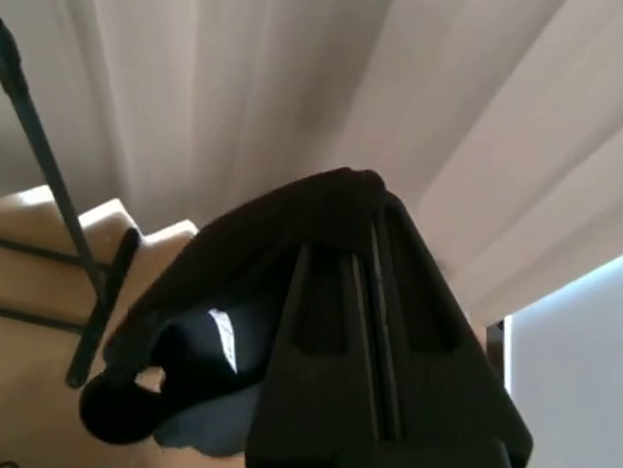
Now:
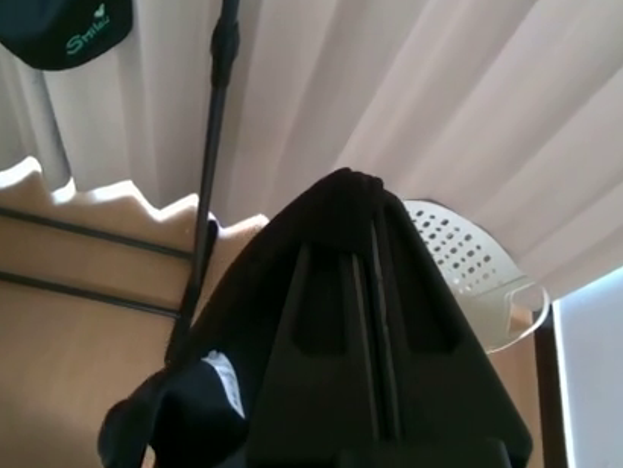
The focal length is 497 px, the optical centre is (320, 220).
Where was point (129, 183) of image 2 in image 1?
[46, 189]
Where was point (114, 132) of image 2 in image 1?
[9, 139]
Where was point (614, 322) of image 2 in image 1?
[557, 347]
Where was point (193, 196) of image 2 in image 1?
[112, 203]
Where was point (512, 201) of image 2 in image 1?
[437, 214]
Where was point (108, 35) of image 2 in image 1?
out of view
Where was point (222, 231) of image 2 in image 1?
[144, 240]
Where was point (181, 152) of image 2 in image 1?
[82, 159]
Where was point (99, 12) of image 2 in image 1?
out of view
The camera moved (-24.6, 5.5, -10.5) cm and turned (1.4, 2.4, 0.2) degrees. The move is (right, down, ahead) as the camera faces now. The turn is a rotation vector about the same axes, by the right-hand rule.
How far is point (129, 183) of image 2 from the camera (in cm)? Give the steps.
Match in image 1: (46, 189)
Lens distortion: small
Without the rotation = (46, 189) rotated by (-1.4, -2.4, -0.2) degrees = (18, 202)
Disparity in x = 18 - 129 = -111 px
Pixels from centre = 18 - 320 = -302 px
Depth = (focal length * move right - pixels from centre * move ahead) / disparity = (497 * (-24.6) - (-302) * (-10.5)) / (-111) = (-12226.2 - 3171) / (-111) = -15397.2 / (-111) = 138.7 cm
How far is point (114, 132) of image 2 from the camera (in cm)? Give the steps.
Match in image 1: (9, 139)
Lens distortion: small
Without the rotation = (9, 139) rotated by (-1.4, -2.4, -0.2) degrees = (-20, 150)
Disparity in x = -20 - 114 = -134 px
Pixels from centre = -20 - 320 = -340 px
Depth = (focal length * move right - pixels from centre * move ahead) / disparity = (497 * (-24.6) - (-340) * (-10.5)) / (-134) = (-12226.2 - 3570) / (-134) = -15796.2 / (-134) = 117.9 cm
